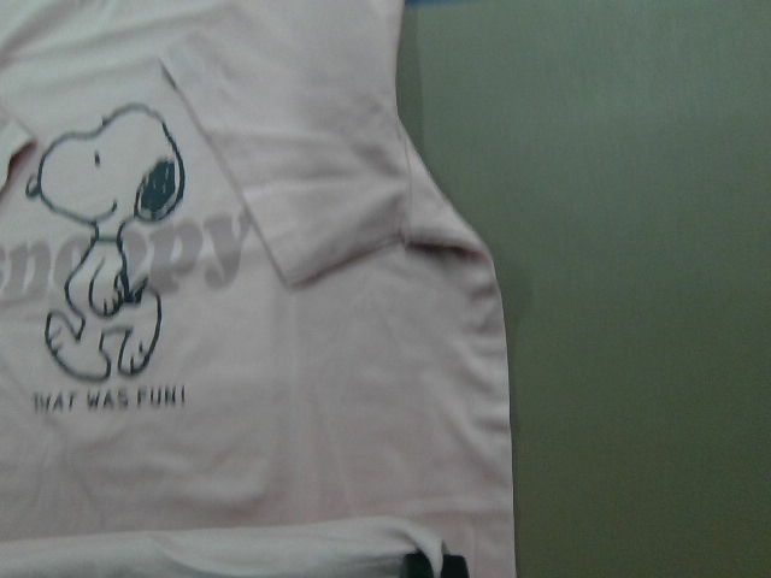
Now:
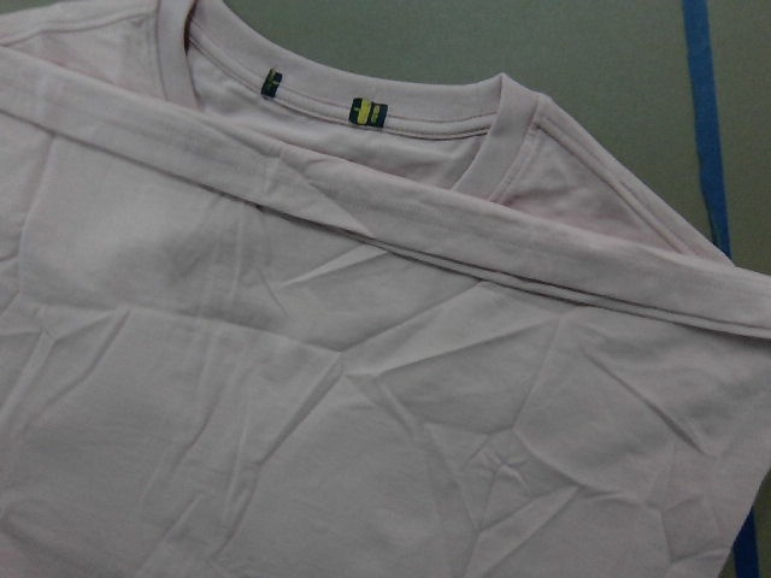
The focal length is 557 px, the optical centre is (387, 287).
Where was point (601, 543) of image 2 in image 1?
out of view
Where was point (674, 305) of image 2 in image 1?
out of view
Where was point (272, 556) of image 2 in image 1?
out of view
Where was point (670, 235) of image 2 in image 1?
out of view
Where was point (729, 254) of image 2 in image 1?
out of view
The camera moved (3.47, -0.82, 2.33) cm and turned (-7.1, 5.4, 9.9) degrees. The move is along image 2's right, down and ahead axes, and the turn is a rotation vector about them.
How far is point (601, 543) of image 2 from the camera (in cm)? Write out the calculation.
Same point in image 1: out of view, so can't triangulate
Depth ≈ 26.4 cm
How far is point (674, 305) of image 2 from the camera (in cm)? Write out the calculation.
Same point in image 1: out of view, so can't triangulate
Depth ≈ 25.2 cm
